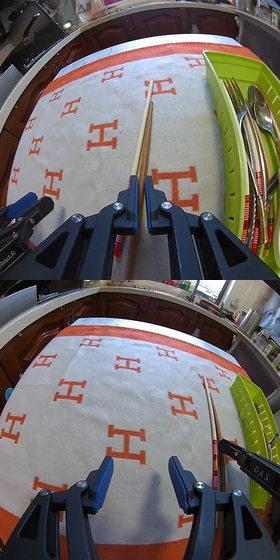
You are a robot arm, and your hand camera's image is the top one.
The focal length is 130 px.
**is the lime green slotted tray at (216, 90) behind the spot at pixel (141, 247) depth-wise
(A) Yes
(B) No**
A

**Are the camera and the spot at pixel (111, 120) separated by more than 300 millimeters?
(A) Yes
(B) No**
B

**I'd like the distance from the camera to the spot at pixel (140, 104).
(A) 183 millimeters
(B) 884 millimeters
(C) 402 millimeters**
A

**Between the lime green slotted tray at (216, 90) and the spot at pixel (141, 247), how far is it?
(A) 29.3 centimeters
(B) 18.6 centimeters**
B

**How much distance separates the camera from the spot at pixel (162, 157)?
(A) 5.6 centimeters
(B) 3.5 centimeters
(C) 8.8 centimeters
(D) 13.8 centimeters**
D

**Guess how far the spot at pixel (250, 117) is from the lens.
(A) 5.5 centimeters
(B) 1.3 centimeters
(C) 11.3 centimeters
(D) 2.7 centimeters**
C

